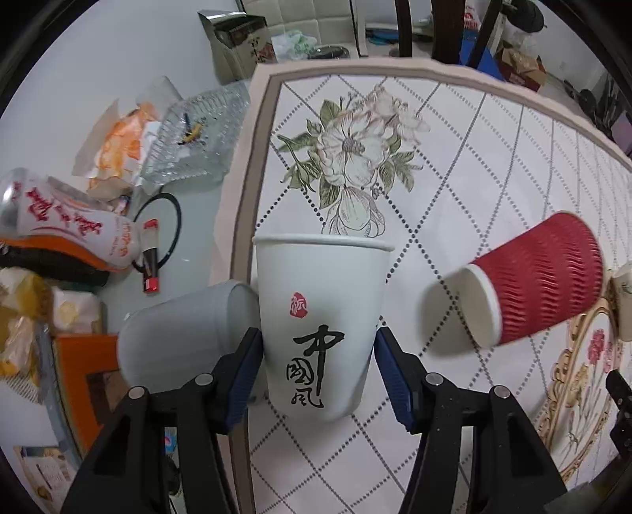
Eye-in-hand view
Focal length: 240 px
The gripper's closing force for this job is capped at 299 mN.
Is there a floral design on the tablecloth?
Yes, there is.

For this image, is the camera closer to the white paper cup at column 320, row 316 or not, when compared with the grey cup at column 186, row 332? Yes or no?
Yes.

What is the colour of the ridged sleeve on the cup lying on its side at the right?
Dark red

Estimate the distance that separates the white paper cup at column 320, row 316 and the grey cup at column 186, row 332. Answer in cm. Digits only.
8.4

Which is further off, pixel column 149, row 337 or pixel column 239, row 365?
pixel column 149, row 337

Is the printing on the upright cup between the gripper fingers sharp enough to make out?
Yes, the printing on that cup is clear and in focus.

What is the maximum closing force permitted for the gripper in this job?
The maximum permitted closing force is 299 mN.

